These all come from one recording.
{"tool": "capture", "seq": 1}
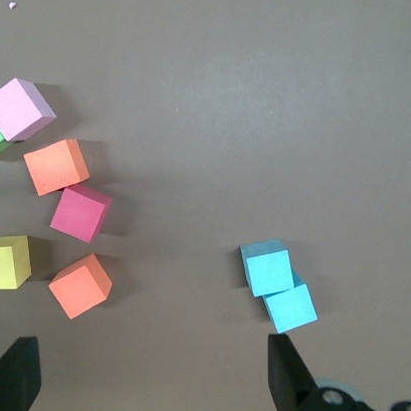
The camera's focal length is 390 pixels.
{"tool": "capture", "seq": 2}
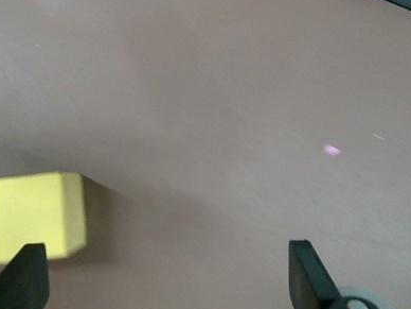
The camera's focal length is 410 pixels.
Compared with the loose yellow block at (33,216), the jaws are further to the right in the image.
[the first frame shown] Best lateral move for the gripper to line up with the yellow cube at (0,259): left.
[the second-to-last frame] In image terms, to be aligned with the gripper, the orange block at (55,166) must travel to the right.
